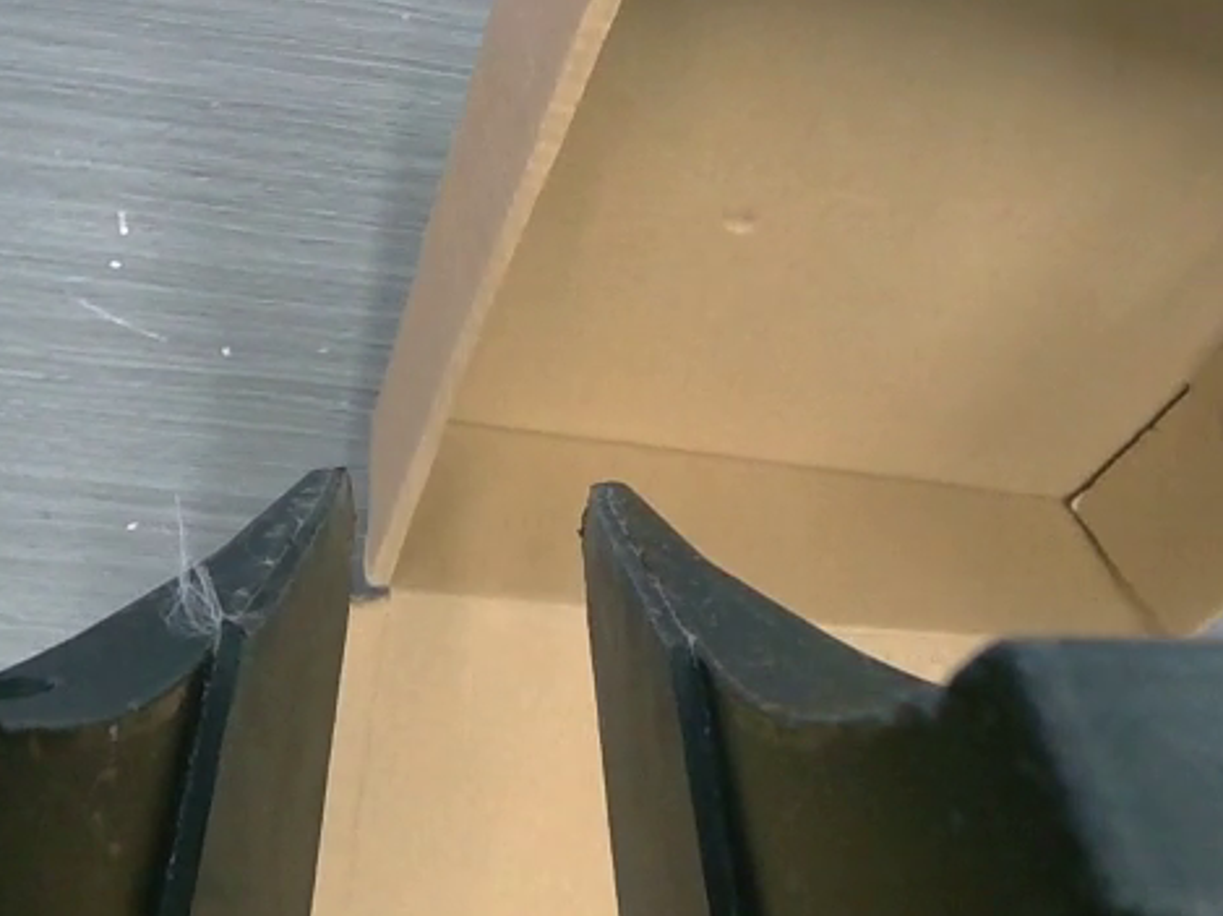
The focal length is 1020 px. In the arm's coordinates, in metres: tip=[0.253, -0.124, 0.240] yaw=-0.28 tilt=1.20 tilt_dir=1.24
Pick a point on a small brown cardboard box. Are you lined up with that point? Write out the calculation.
Small brown cardboard box: pixel (869, 230)
Going straight down, the gripper lands at: (395, 596)
Error right in the image ≈ 0.120 m
Error up in the image ≈ 0.092 m
Image right, in the arm's axes = (cos(yaw), sin(yaw)) = (cos(-0.28), sin(-0.28)) = (0.961, -0.276)
Image up, in the arm's axes = (-sin(yaw), cos(yaw)) = (0.276, 0.961)
Move = error right × image right + error up × image up = 0.120 × (0.961, -0.276) + 0.092 × (0.276, 0.961) = (0.141, 0.055) m
Target = tip + move = (0.253, -0.124) + (0.141, 0.055) = (0.394, -0.069) m
Distance to move = √(0.141² + 0.055²) = 0.151 m
Lined up (within 0.02 m)? 0.151 ≥ 0.02, so no
